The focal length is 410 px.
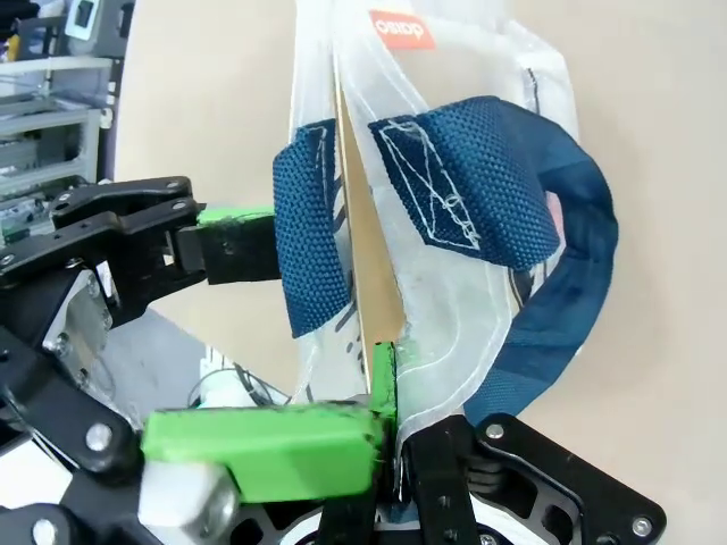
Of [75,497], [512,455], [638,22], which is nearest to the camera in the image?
[75,497]

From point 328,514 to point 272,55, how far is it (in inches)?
17.72

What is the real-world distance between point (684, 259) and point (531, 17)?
0.224 metres

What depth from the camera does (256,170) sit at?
447 millimetres

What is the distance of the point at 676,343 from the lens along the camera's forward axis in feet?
0.845

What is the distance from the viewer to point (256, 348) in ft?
1.665

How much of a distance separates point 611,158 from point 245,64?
1.289 ft

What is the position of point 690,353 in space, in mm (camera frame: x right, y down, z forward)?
(265, 55, 251)

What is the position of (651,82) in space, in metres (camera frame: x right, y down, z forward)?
(0.220, -0.152, 0.228)

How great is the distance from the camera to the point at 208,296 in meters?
0.539

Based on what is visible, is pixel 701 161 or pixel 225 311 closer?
pixel 701 161

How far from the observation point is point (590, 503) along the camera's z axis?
0.072 meters

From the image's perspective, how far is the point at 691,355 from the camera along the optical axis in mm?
251

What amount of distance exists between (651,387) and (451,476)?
0.295 m

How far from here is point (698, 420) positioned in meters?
0.252

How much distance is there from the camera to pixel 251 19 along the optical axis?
40.4 centimetres

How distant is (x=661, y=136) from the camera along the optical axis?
235 millimetres

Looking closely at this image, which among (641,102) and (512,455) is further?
(641,102)

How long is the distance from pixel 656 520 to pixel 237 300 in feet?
1.621

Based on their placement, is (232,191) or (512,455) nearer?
(512,455)

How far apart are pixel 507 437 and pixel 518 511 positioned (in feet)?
0.069

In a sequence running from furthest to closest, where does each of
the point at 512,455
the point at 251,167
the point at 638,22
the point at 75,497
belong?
the point at 251,167, the point at 638,22, the point at 512,455, the point at 75,497

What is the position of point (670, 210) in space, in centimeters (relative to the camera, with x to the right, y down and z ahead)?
(23.4, -5.6, 24.4)
